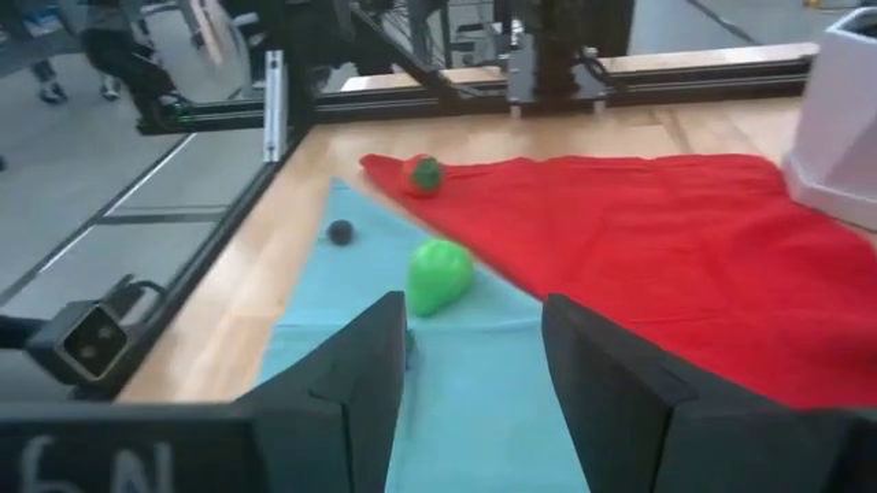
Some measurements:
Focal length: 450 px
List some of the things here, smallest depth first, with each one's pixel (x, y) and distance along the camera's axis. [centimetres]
blue cloth: [480, 410], 27.7 cm
green toy pear: [440, 271], 33.3 cm
red cloth: [710, 260], 34.9 cm
white plastic container: [831, 165], 35.7 cm
small black ball: [340, 232], 42.4 cm
red toy strawberry: [422, 175], 44.7 cm

